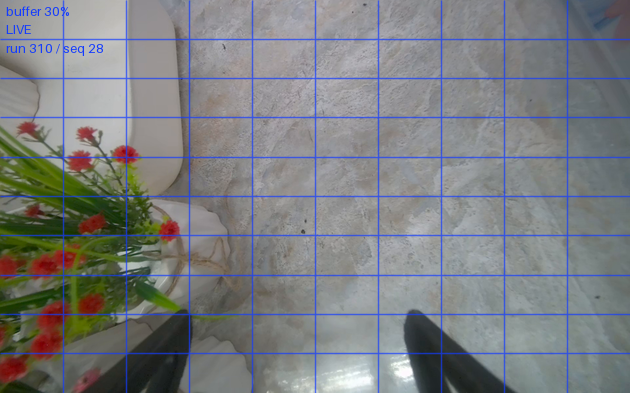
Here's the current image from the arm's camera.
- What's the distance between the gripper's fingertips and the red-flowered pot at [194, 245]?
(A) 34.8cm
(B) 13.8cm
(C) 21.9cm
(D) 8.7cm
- (B) 13.8cm
